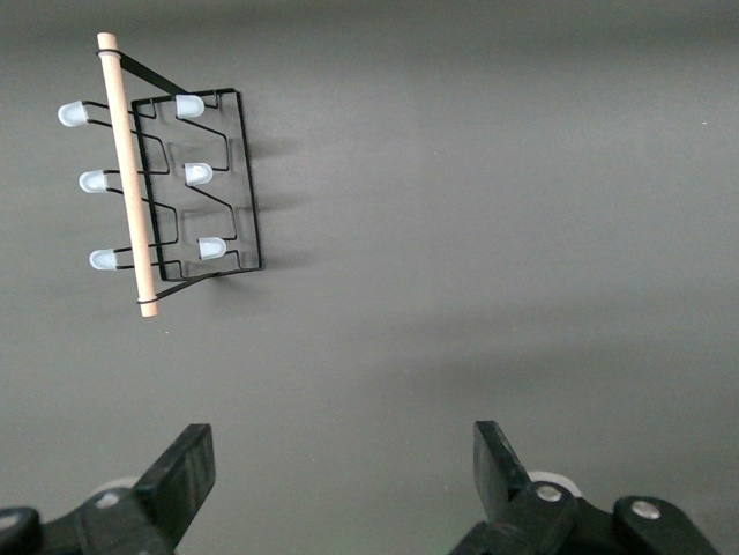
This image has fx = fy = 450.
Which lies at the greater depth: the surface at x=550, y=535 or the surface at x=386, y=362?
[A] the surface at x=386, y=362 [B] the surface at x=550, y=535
A

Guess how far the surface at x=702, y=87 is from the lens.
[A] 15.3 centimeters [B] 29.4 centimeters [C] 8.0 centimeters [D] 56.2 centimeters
D

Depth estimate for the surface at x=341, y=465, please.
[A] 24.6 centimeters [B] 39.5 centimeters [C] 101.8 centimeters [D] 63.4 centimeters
D

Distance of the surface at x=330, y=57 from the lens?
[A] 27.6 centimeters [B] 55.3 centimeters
B

